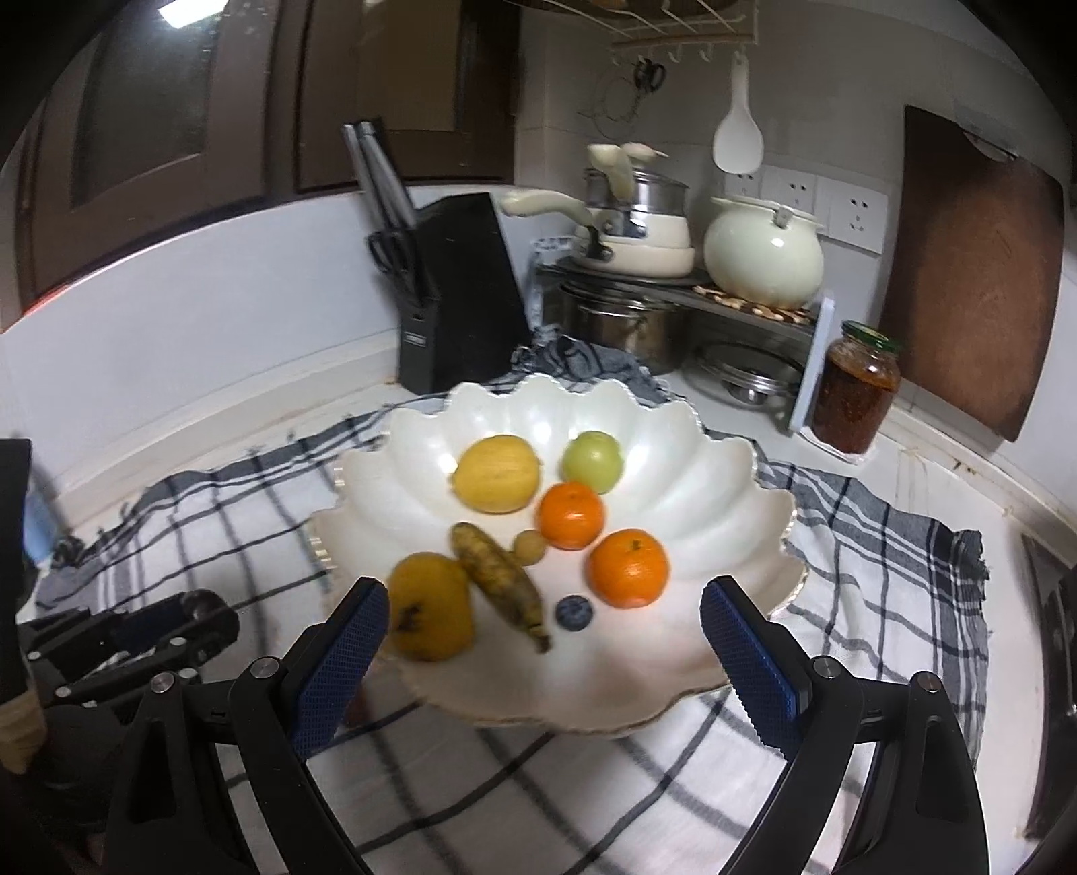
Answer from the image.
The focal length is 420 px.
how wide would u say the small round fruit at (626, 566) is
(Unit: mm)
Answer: Approx. 45 millimetres
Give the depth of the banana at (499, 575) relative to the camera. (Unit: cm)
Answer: Approx. 21.8 centimetres
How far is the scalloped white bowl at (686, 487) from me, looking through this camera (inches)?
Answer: Approx. 12.0 inches
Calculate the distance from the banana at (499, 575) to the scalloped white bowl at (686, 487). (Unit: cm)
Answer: Approx. 16.4 centimetres
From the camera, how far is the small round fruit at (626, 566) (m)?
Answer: Approx. 0.221 metres
